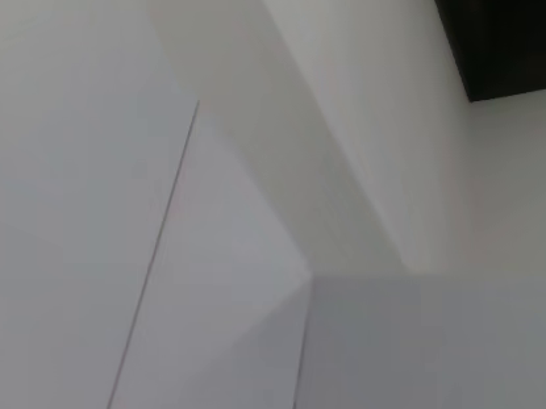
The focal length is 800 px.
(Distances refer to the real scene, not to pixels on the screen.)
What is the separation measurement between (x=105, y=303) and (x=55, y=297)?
7.6 centimetres

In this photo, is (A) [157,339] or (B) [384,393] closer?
(A) [157,339]

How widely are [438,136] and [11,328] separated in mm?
1820

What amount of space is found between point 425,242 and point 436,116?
18.46 inches

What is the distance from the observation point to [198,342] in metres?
0.937

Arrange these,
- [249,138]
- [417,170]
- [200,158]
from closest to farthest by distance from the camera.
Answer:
[200,158]
[249,138]
[417,170]

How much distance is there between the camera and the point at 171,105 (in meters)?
0.962

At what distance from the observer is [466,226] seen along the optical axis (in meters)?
2.430

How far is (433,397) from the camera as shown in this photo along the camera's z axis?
1.096 m

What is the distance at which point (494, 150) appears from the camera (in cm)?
264.3

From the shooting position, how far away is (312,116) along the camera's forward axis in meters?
1.459

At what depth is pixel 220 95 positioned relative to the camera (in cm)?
113.9

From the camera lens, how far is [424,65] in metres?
2.303

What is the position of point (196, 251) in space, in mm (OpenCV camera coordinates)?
(-92, 57, 965)

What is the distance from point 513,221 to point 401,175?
66.1cm

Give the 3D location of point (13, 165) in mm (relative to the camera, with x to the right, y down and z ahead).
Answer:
(-227, -35, 694)

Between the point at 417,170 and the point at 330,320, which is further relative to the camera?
the point at 417,170

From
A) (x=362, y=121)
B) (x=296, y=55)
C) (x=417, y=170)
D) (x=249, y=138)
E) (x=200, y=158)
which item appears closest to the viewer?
(x=200, y=158)

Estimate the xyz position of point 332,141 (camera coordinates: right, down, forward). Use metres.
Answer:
(0.111, -0.119, 1.526)

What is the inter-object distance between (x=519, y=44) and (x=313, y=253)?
170.4 centimetres

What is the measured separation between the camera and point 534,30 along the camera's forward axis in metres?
2.734

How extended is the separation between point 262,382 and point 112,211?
1.228ft

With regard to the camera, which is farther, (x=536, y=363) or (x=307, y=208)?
(x=307, y=208)
